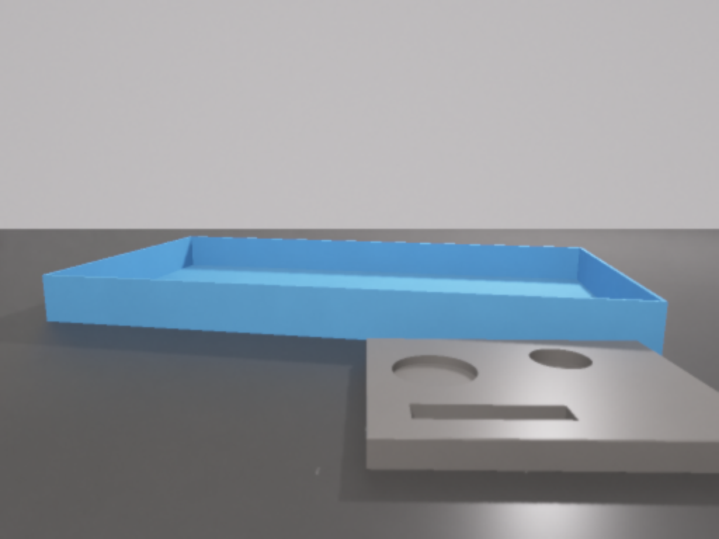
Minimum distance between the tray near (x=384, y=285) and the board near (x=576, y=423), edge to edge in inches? 0.4
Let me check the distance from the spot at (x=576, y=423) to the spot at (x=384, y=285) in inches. 11.5
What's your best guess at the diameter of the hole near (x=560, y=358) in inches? 1.2
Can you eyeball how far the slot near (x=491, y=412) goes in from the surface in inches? 0.2
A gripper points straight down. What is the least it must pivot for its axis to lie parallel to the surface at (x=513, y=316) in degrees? 0
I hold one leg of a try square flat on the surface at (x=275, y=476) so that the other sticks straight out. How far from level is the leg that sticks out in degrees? 90
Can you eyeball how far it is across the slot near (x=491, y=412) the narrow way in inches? 0.5
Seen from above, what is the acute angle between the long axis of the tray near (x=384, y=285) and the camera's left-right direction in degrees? 10
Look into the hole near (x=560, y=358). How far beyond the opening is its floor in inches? 0.3
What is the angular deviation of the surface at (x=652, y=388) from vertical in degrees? 90
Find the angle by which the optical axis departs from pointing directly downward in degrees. 79
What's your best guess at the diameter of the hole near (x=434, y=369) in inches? 1.6
